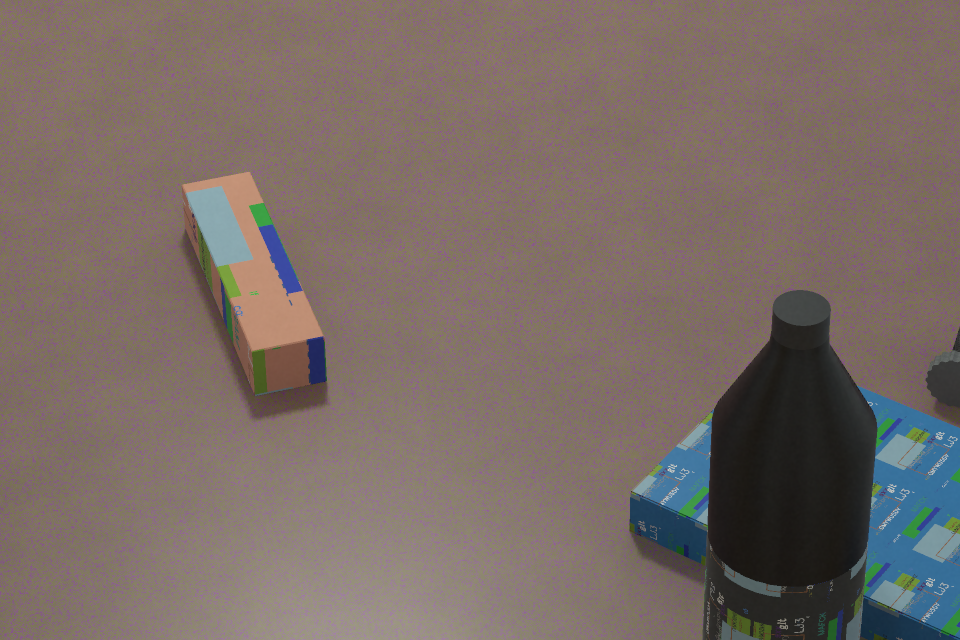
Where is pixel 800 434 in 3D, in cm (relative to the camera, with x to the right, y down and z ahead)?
(16.7, 6.0, 169.0)

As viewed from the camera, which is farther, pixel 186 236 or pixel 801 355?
pixel 186 236

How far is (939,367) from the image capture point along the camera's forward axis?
2.083 meters

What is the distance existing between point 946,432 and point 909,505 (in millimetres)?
75

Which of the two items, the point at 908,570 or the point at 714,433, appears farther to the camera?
the point at 908,570

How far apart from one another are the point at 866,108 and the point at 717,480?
694 millimetres

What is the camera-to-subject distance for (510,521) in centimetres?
201.7

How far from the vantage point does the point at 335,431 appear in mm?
2087

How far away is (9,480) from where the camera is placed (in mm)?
2053

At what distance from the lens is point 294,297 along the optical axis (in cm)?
213.5

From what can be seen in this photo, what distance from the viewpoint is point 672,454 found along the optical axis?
2016 millimetres

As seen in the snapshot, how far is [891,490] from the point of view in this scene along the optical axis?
1987 mm

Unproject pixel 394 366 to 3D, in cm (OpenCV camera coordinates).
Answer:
(-5.6, 3.1, 213.8)

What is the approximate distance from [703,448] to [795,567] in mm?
293

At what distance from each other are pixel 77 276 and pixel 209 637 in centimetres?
37.3

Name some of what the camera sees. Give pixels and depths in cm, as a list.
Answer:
- bottle (790,489): 169.9 cm

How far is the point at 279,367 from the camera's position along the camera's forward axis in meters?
2.107

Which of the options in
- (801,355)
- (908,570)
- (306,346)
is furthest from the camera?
(306,346)
